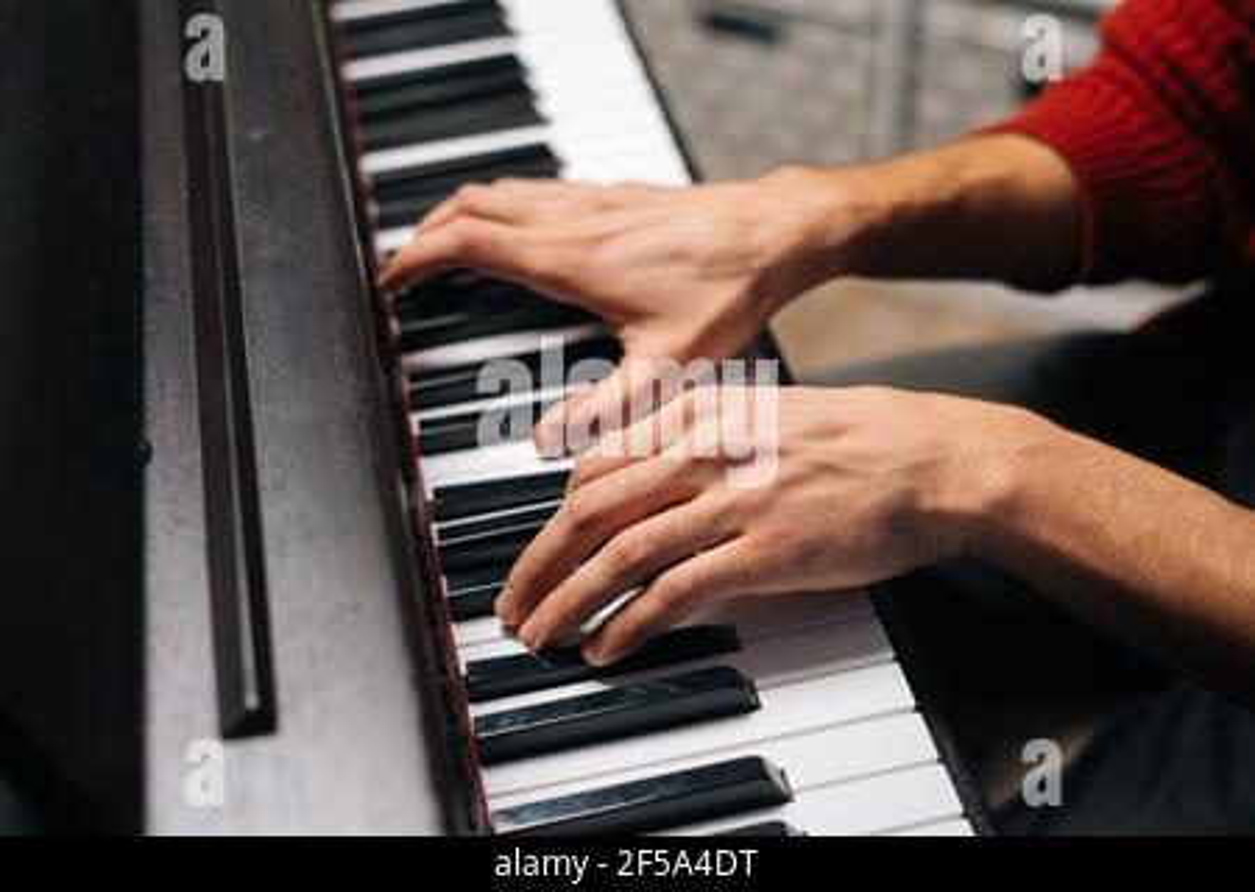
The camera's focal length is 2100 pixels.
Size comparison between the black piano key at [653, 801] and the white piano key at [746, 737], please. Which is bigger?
white piano key
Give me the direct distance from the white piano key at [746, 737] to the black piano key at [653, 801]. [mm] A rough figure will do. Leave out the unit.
42
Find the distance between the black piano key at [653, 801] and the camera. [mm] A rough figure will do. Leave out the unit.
658
